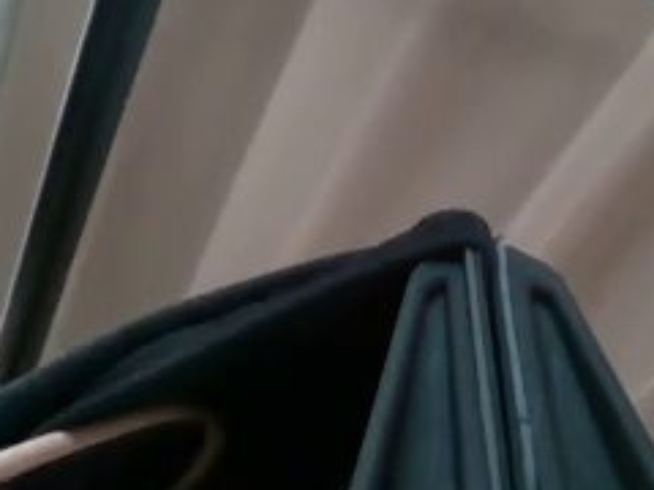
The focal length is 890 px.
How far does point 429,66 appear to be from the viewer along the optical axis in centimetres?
54.2

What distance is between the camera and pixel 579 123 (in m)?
0.567

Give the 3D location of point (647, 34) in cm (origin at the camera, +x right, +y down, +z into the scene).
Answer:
(19.2, -12.6, 51.7)

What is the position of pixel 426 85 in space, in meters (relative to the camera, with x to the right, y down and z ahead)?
(0.063, -0.099, 0.551)

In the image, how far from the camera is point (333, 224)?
634 mm

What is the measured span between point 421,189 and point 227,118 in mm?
140

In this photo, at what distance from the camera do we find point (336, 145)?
0.584 m

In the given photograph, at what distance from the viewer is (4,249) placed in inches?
23.13

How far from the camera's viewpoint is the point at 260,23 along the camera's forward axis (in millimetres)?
515

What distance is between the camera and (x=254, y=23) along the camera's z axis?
514mm

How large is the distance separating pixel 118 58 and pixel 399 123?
0.304 metres

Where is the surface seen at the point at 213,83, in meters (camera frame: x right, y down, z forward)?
(-0.065, -0.096, 0.540)

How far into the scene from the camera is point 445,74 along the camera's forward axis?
0.544 metres

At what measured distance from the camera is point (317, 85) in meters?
0.550

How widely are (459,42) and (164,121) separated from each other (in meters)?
0.184
